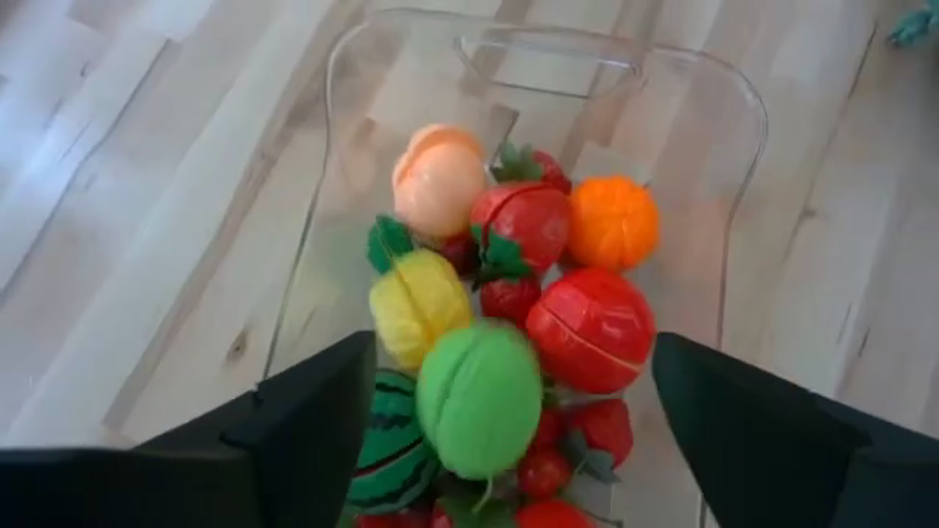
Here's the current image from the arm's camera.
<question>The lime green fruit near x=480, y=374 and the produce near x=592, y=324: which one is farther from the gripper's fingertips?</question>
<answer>produce</answer>
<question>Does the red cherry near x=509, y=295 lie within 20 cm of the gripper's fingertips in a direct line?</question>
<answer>yes</answer>
